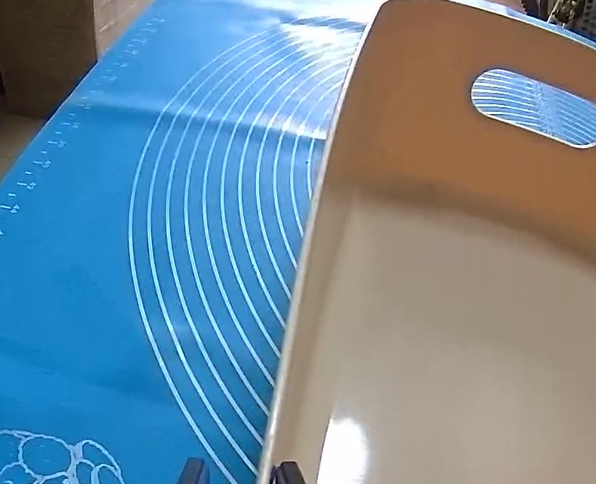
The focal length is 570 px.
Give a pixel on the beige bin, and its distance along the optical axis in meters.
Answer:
(471, 337), 0.275 meters

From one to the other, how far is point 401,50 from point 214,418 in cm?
20.2

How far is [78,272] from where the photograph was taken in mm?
275

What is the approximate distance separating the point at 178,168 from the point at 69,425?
0.171m

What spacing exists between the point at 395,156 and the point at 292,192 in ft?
0.209

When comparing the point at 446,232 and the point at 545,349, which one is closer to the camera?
the point at 545,349

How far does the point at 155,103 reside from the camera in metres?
0.379

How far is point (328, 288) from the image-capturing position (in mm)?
273

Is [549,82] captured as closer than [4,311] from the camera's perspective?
No

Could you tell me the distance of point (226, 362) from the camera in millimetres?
251

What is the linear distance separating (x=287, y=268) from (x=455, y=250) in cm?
9.8

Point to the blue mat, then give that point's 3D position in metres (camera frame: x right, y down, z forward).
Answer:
[94, 269], at (-0.105, 0.012, 0.277)

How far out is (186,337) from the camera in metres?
0.257

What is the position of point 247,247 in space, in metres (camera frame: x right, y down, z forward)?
(-0.027, 0.003, 0.299)

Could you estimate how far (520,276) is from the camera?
12.15 inches

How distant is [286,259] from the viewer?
296 mm

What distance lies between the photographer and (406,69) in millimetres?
288

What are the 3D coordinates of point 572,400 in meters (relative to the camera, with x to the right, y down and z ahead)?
(0.143, 0.075, 0.258)
